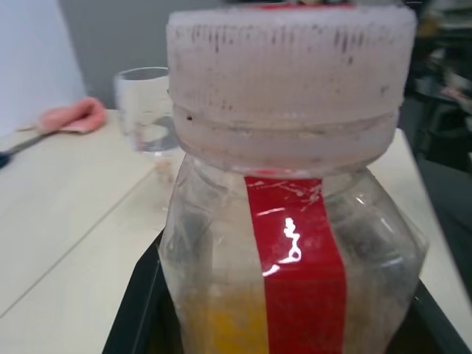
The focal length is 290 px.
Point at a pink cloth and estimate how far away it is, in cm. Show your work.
Position in the image: (69, 116)
Edges: (40, 130), (105, 109)
Apparent size = sqrt((105 - 40)^2 + (130 - 109)^2) = 68 px
Physical size: about 13.3 cm
Depth = focal length * physical size / apparent size = 290 * 13.3 / 68 = 56.7 cm
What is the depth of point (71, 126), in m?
0.581
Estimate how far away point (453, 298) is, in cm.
24.5
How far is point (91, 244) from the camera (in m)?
0.315
